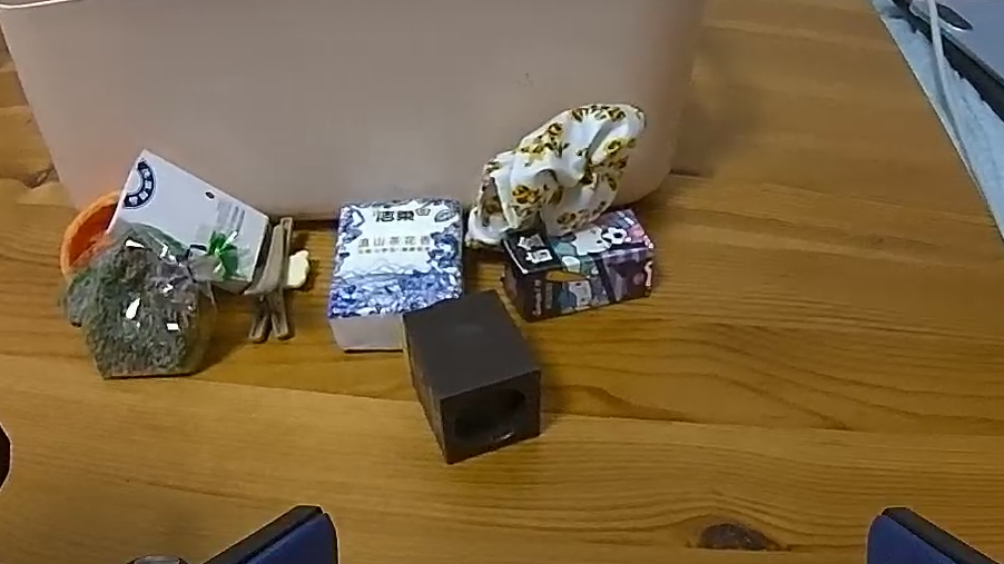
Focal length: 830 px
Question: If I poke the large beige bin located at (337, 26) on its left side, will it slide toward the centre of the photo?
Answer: yes

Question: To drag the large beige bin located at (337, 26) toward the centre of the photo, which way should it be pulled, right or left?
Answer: right

